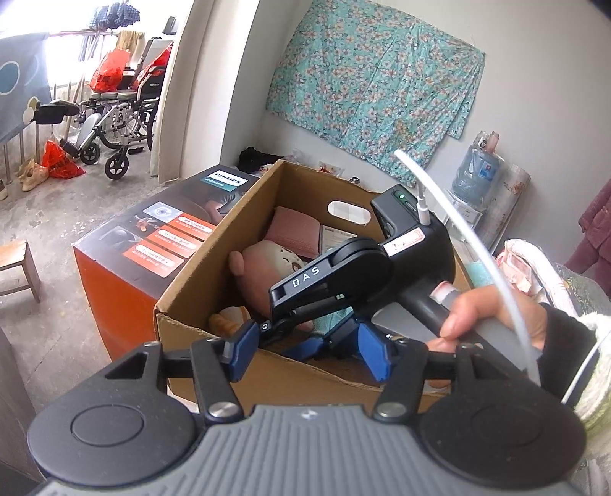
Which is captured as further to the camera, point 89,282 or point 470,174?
point 470,174

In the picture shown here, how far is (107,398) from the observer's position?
0.054 m

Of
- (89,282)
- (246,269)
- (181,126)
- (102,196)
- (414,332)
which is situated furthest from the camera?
(181,126)

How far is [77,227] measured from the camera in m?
1.023

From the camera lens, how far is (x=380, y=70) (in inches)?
59.91

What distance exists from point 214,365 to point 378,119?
76.28 inches

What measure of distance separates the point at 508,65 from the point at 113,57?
325.1 cm

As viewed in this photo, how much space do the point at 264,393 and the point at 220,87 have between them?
1806mm

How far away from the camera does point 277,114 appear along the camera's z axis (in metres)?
1.849

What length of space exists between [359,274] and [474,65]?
2065 mm

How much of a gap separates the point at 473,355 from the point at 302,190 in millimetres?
428

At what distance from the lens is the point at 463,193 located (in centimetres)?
161.3

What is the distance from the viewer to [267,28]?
1394 mm

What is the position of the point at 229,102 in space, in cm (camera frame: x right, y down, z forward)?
(-47.1, -98.2, 149.5)

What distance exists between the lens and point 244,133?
1794 mm

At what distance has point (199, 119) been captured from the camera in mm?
1582

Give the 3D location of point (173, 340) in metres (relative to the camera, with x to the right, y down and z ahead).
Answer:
(-0.086, 0.050, 0.165)

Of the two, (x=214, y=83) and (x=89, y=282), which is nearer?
(x=89, y=282)

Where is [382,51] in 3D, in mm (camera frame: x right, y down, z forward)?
(501, -1399, 1450)

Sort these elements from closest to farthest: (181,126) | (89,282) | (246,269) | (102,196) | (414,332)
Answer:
1. (414,332)
2. (246,269)
3. (89,282)
4. (102,196)
5. (181,126)

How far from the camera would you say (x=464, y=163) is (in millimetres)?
1568

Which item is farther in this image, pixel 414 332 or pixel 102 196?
pixel 102 196

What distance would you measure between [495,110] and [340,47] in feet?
3.748
